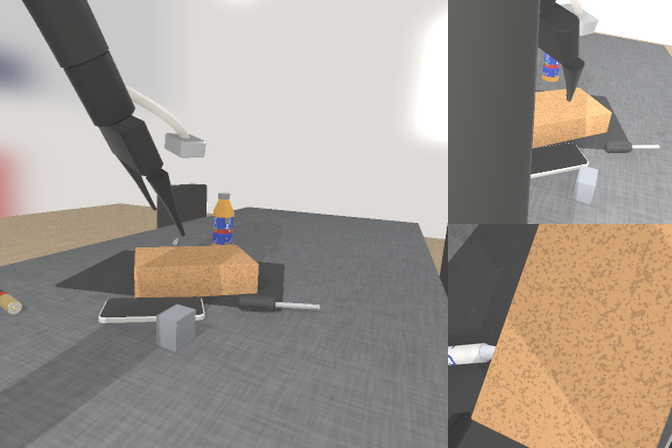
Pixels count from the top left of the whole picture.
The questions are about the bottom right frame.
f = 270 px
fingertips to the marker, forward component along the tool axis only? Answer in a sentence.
It's 13.6 centimeters.

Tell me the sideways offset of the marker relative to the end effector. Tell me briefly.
Around 12.4 centimeters to the left.

